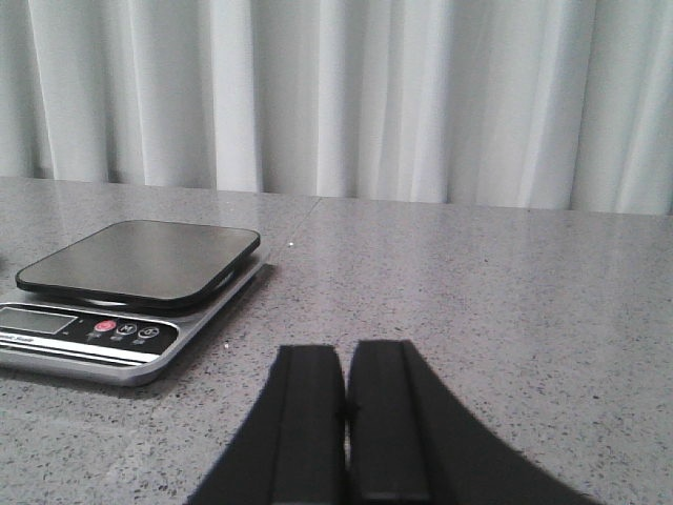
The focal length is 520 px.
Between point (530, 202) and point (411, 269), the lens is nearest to point (411, 269).
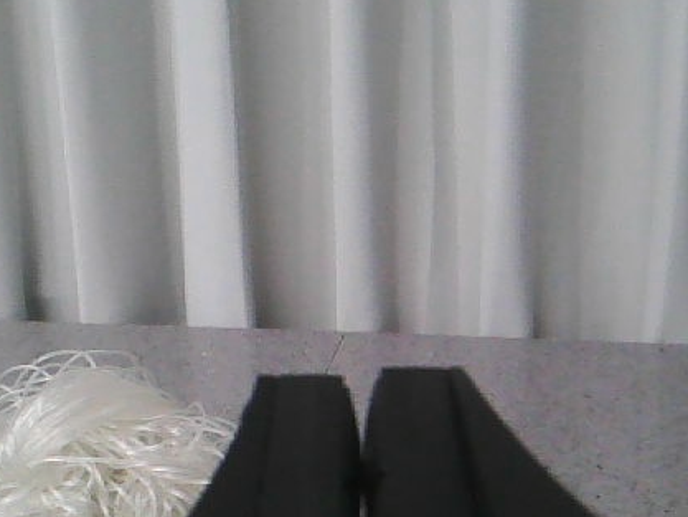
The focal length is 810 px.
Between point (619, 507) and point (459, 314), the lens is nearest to point (619, 507).
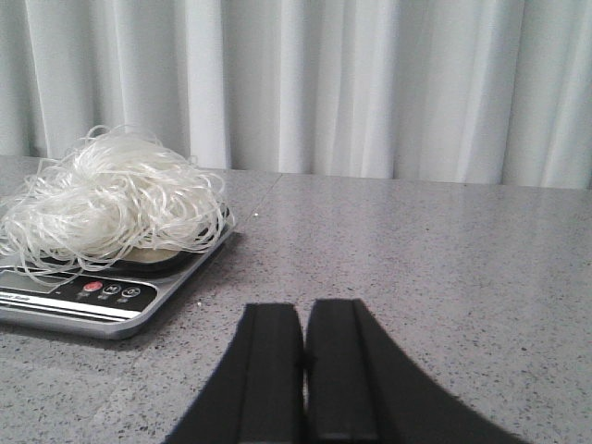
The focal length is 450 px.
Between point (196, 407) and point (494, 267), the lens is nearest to point (196, 407).
